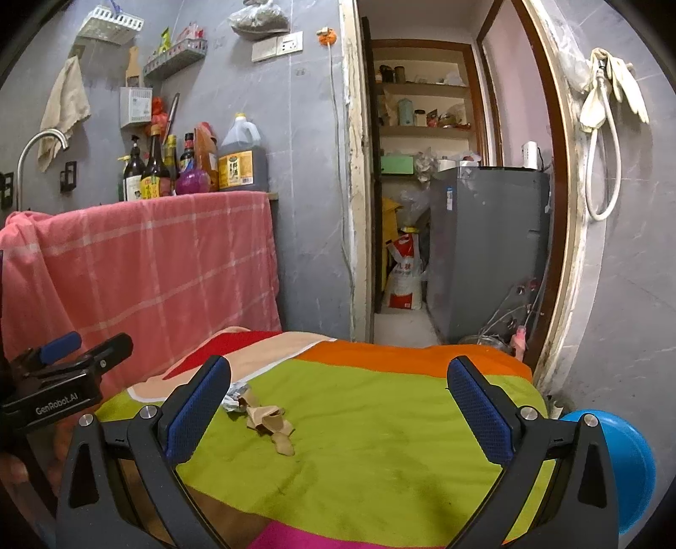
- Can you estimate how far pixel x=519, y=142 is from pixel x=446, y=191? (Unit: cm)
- ~68.0 centimetres
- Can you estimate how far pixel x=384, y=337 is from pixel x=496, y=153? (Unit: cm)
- ~149.1 centimetres
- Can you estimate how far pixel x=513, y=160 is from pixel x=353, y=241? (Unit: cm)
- ~130.8 centimetres
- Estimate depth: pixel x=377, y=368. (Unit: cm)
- Looks like 31.8 centimetres.
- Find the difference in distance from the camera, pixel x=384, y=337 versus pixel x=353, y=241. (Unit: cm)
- 64.0 centimetres, approximately.
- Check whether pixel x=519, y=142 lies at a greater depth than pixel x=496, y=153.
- no
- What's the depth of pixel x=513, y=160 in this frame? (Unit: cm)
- It's 118.3 centimetres away.
